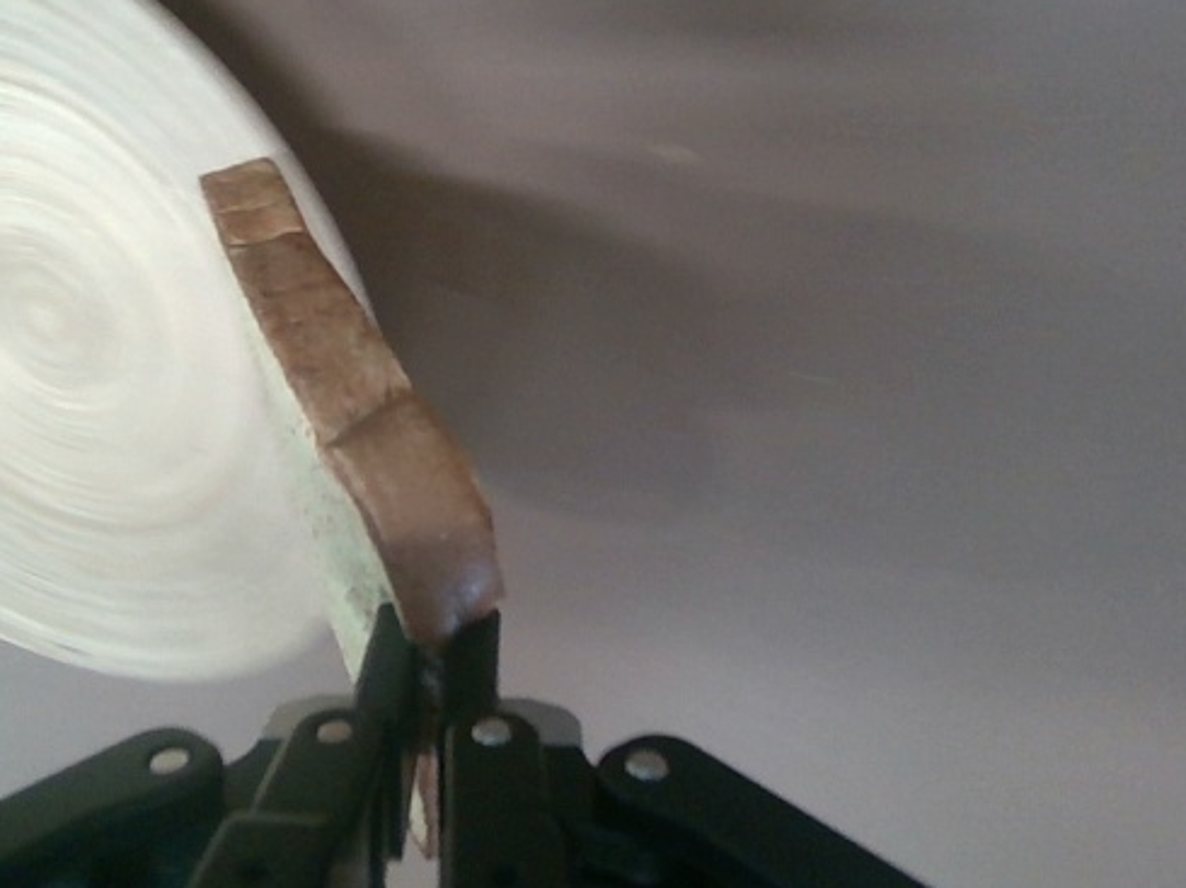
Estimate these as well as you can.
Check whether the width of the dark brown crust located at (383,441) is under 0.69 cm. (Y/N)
N
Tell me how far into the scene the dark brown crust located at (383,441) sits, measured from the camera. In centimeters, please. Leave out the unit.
14.6
